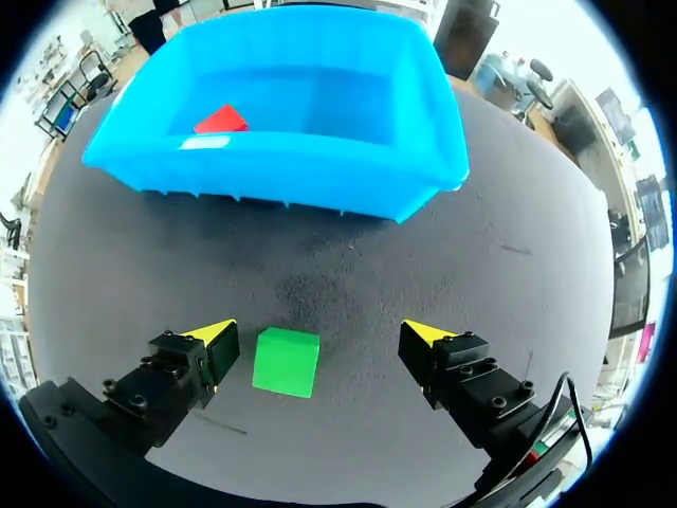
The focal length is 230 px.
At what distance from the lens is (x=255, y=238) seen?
13.7 centimetres

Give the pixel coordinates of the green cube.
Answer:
[285,363]

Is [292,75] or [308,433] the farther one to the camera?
[292,75]

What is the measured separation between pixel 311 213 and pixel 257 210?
0.04 metres

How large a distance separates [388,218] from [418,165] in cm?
6.5

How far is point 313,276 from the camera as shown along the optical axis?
0.13 meters

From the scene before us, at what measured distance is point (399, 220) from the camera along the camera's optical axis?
0.13 metres

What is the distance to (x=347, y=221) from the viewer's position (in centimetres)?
13.8

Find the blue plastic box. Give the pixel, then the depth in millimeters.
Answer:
(423,179), 74 millimeters

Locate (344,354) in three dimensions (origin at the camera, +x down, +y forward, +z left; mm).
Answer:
(63, 123, -10)

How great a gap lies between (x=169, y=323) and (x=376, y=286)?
0.14m

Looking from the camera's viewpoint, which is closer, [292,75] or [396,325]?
[396,325]

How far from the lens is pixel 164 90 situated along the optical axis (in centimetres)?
12.5

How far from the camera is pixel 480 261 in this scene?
0.14 m

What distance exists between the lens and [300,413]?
0.11 meters

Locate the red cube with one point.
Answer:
(220, 119)

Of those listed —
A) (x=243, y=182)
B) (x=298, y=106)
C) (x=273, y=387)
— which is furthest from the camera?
(x=298, y=106)

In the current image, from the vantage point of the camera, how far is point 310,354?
9.7 centimetres

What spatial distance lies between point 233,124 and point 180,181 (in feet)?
0.16

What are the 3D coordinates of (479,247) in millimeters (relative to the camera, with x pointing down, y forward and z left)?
(0, 137, -112)
